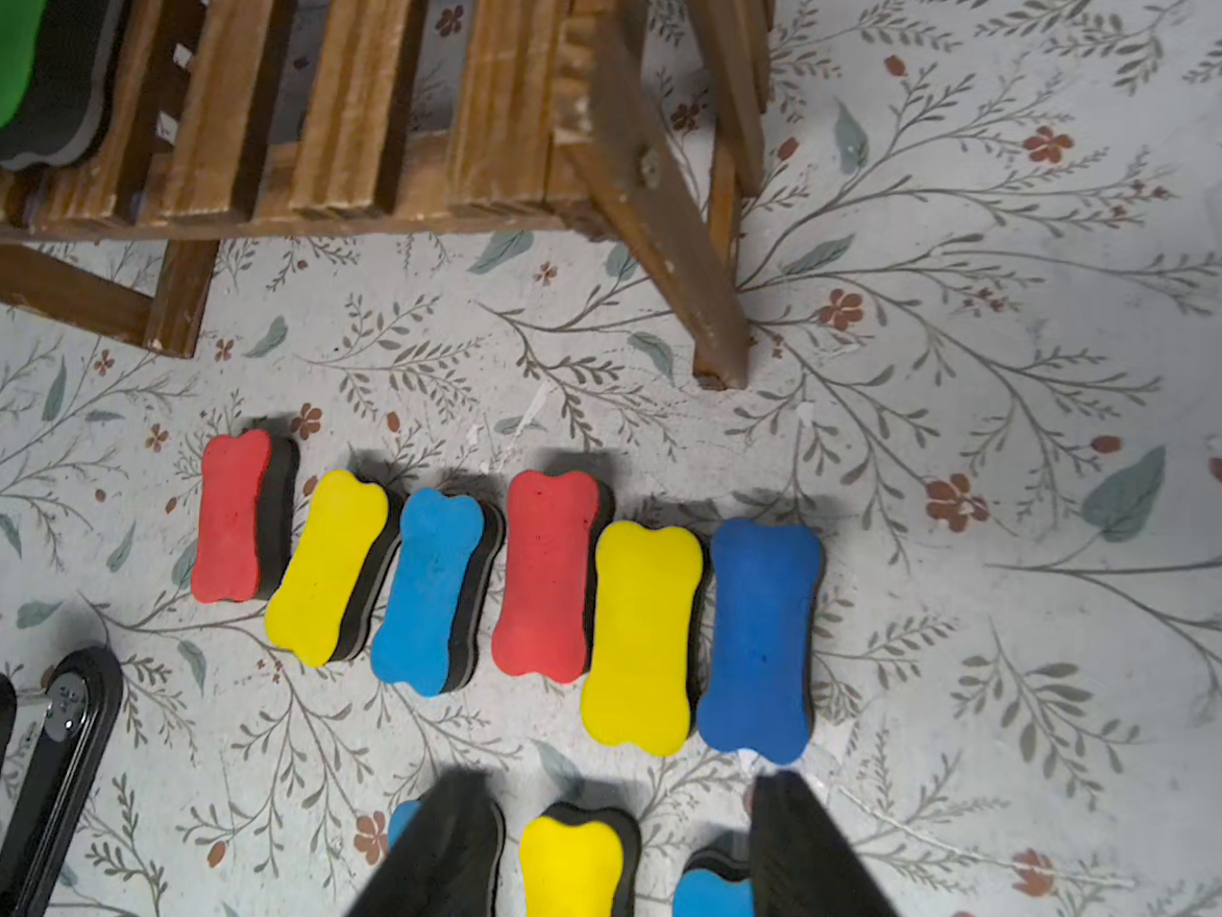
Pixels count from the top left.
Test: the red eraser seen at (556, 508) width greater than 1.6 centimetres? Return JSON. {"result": true}
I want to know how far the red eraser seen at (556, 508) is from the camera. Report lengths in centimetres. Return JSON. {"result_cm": 26.4}
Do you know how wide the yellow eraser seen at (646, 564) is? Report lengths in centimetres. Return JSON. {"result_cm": 3.4}
